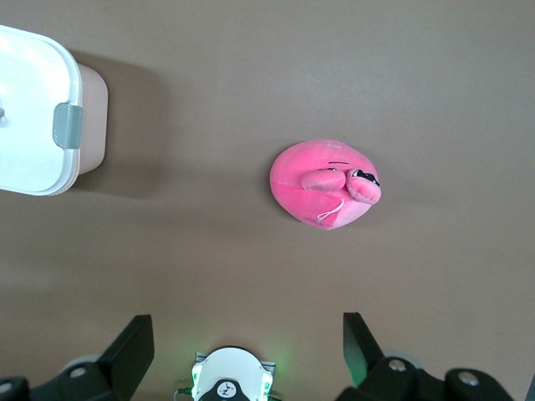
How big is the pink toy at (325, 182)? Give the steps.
Actual size ≈ 16.8 cm
Endpoints: (290, 147), (359, 216)
Size in pixels = √((359 − 290)² + (216 − 147)²) = 98 px
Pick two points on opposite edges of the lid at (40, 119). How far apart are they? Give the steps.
Actual size ≈ 23.5 cm
Endpoints: (40, 36), (40, 195)
Size in pixels = 195 − 36 = 159 px
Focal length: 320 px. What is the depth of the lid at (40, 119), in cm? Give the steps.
Distance from the camera = focal length × actual size ÷ size in pixels = 320 × 23.5 ÷ 159 = 47.3 cm
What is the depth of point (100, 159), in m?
0.623
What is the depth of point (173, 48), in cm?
59.0
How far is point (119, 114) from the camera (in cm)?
62.2
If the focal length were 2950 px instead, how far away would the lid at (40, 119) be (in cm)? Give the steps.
Distance from the camera = focal length × actual size ÷ size in pixels = 2950 × 23.5 ÷ 159 = 436.0 cm
